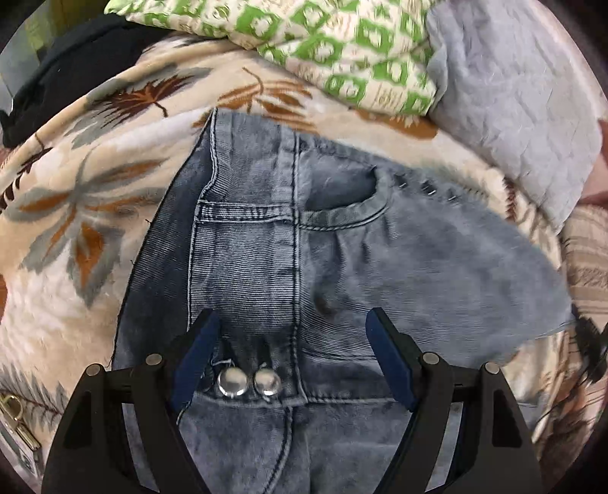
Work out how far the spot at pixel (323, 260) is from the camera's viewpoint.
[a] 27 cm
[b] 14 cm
b

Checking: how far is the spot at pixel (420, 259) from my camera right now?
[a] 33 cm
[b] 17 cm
b

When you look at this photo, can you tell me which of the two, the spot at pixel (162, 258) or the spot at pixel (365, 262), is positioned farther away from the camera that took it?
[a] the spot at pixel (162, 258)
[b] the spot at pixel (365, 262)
b

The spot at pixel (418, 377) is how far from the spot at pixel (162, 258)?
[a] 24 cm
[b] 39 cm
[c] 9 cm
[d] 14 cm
d

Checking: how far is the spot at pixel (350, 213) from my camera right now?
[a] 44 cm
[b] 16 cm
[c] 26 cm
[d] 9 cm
b

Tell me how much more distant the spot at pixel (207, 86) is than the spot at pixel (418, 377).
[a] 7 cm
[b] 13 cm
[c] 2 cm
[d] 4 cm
b

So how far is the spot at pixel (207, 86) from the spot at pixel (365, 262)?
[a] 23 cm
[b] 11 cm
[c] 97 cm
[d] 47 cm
a

